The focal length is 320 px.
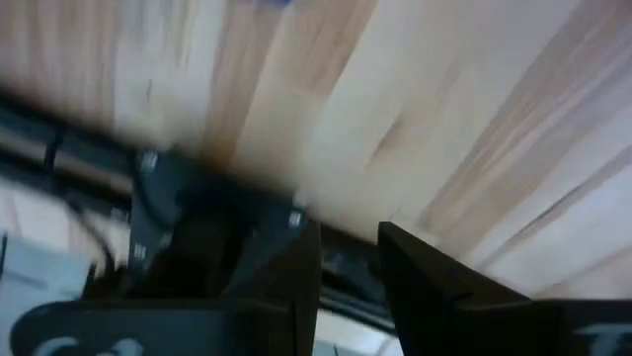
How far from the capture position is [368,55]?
0.181m

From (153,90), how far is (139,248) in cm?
10.9

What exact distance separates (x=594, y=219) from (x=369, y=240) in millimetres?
165

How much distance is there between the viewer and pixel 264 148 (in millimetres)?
227

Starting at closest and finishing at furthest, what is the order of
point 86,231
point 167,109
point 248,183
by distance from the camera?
point 167,109
point 248,183
point 86,231

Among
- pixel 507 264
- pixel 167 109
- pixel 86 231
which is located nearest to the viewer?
pixel 167 109

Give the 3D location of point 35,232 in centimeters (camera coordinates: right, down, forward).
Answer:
(-27.6, 5.0, 30.7)

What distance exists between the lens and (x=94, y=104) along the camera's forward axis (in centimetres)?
22.0

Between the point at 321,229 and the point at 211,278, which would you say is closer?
the point at 211,278

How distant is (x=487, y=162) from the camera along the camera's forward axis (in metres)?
0.213

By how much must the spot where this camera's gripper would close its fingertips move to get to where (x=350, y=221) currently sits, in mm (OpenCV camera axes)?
(15, 13, 150)

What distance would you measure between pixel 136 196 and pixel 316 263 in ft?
0.609

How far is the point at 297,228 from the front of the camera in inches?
9.15

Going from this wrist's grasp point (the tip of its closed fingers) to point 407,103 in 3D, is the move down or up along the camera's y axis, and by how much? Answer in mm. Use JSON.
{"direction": "up", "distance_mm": 67}

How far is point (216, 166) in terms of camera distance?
0.242 meters

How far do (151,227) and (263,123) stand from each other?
0.349 feet

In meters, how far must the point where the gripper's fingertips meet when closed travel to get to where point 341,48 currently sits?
0.118

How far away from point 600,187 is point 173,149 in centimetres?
30.2

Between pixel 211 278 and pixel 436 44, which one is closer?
pixel 436 44

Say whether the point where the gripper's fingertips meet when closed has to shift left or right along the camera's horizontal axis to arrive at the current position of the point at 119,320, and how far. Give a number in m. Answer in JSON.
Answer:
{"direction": "left", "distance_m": 0.032}

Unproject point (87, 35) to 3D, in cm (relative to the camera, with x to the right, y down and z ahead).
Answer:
(-14.0, -8.9, 19.2)

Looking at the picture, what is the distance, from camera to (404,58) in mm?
180

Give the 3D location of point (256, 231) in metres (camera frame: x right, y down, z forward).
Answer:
(-0.046, 0.037, 0.233)

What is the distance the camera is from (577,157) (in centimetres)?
20.4

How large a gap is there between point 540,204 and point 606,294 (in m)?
0.134

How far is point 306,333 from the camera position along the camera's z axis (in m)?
0.073

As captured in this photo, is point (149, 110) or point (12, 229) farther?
point (12, 229)
